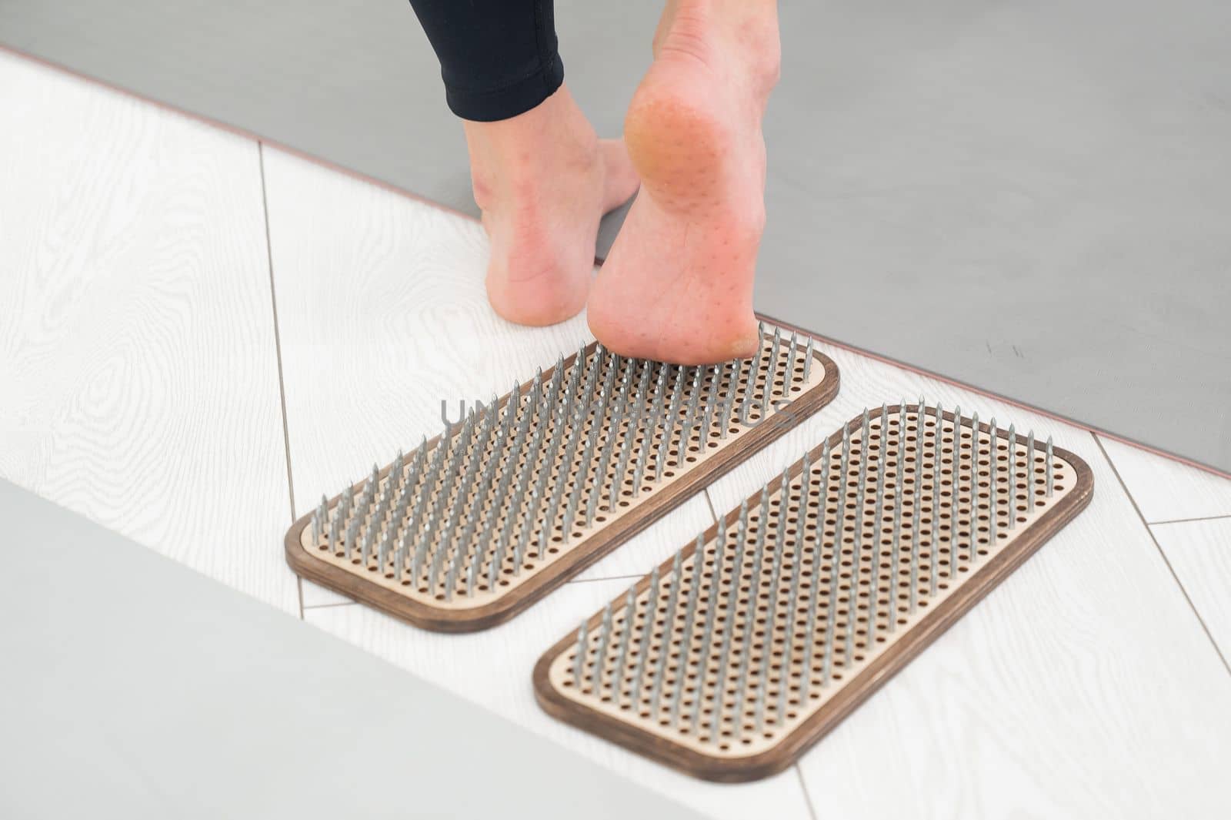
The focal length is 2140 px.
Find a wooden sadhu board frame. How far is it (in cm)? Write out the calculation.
Pixel: (814, 592)
Edges: (578, 725), (1060, 450)
Size in the image = sqrt((1060 - 578)**2 + (725 - 450)**2) = 555 px
Physical size ~ 29.7 cm
Depth = focal length * physical size / size in the image = 2140 * 29.7 / 555 = 114.5 cm
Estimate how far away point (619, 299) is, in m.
1.291
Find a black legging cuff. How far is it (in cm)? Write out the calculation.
Pixel: (508, 95)
Edges: (449, 110), (563, 78)
Size in the image = sqrt((563 - 449)**2 + (110 - 78)**2) = 118 px
Physical size ~ 7.3 cm
Depth = focal length * physical size / size in the image = 2140 * 7.3 / 118 = 132.4 cm
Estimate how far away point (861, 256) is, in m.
1.470
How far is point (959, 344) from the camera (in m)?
1.373
